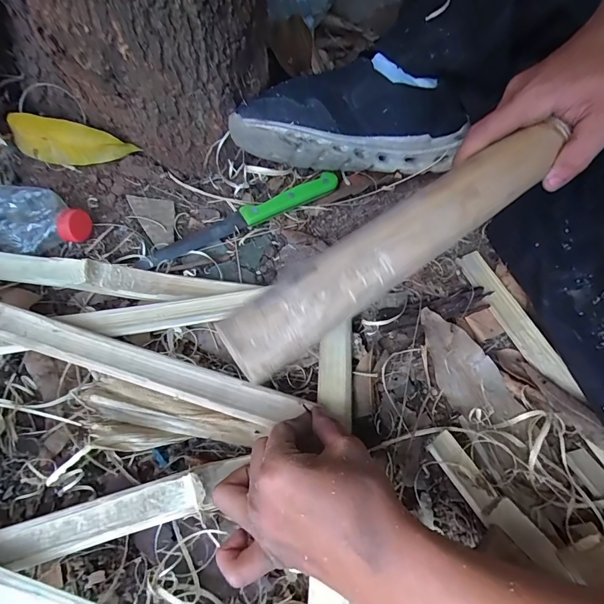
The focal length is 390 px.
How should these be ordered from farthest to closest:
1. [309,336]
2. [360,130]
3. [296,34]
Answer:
1. [296,34]
2. [360,130]
3. [309,336]

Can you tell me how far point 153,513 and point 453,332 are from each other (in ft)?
0.921

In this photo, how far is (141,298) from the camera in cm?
36.5

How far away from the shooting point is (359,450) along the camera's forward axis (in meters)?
0.243

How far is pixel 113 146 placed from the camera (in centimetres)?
41.7

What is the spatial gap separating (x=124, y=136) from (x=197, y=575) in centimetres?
42.5

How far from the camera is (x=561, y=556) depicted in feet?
0.808

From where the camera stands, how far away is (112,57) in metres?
0.331

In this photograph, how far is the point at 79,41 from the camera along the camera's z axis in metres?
0.324

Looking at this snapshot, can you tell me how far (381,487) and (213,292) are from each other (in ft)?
0.737

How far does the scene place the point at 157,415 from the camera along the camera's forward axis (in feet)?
1.012

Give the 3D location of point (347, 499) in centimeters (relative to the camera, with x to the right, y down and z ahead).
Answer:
(2.5, 10.8, 21.1)

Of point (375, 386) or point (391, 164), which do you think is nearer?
point (375, 386)

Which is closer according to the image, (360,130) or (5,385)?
(5,385)

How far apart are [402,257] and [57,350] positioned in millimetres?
273

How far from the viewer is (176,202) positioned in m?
0.424

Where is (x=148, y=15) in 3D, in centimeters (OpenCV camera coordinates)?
(-12.0, -22.4, 30.1)

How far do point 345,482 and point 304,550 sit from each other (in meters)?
0.043

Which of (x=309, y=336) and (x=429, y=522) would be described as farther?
(x=429, y=522)

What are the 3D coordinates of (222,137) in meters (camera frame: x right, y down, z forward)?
(-0.083, -0.172, 0.402)

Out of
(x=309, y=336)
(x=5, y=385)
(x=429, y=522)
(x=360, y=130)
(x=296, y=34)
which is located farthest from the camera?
(x=296, y=34)

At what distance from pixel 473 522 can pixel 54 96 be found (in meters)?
0.594

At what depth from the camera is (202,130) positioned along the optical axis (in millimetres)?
391
